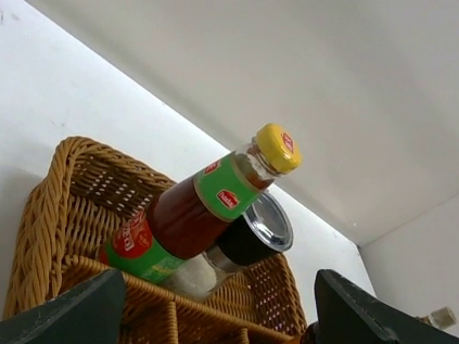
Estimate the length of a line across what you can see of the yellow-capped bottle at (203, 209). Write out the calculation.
Actual size ≈ 4.4 cm
Opposite edges: (183, 180), (220, 233)
Size in the image = √((220 - 183)² + (233 - 180)²) = 65 px
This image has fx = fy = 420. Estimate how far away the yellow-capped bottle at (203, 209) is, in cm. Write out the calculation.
Distance = focal length × actual size / size in the image = 420 × 4.4 / 65 = 28.4 cm
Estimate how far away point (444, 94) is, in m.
0.712
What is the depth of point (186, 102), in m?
0.666
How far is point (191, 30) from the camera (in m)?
0.580
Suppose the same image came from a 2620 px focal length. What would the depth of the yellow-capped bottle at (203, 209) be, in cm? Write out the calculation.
Distance = focal length × actual size / size in the image = 2620 × 4.4 / 65 = 177.4 cm
